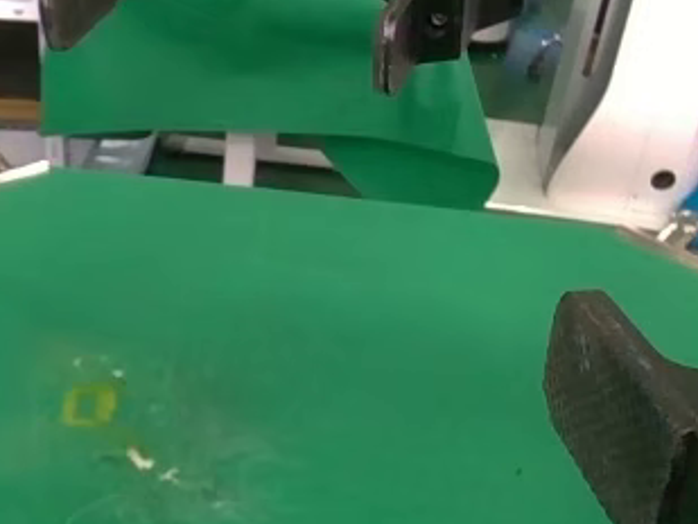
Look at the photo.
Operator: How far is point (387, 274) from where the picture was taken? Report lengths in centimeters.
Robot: 74.4 centimeters
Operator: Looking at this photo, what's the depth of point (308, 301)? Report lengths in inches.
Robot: 27.5 inches
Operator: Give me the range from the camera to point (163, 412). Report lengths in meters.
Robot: 0.577 meters
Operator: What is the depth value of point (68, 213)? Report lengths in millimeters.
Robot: 743 millimeters
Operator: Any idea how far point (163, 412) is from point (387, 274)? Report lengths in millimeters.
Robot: 230 millimeters
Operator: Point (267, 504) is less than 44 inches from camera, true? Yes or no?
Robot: Yes
